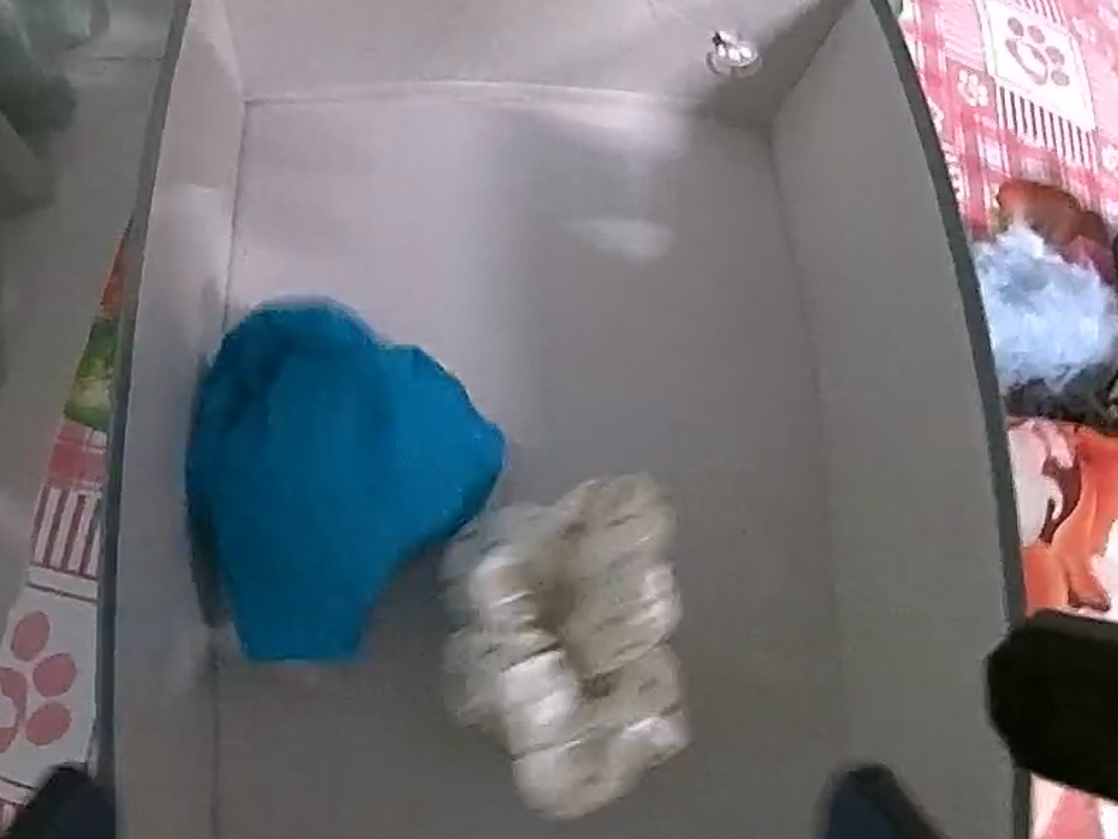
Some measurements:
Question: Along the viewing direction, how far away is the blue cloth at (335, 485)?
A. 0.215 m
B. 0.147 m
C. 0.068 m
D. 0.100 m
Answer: A. 0.215 m

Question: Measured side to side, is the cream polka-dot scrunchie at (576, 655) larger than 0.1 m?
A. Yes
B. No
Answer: B. No

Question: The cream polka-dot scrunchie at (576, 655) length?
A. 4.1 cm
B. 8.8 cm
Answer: B. 8.8 cm

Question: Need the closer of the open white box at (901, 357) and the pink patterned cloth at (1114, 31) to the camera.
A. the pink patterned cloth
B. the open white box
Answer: B. the open white box

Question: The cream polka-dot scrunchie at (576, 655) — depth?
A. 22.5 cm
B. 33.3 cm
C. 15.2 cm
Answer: A. 22.5 cm

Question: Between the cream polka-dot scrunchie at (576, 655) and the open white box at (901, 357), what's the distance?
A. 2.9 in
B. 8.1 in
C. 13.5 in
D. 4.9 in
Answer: D. 4.9 in

